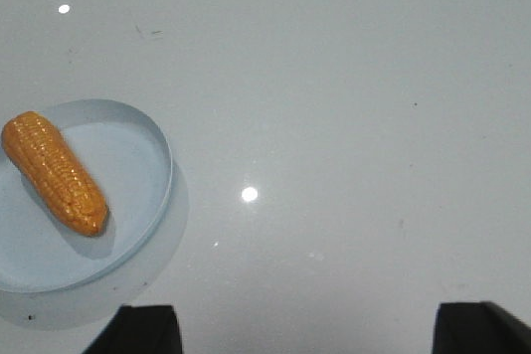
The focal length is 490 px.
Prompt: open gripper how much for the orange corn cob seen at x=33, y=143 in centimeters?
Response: 3.8 centimetres

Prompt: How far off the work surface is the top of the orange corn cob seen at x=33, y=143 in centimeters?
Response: 4.6 centimetres

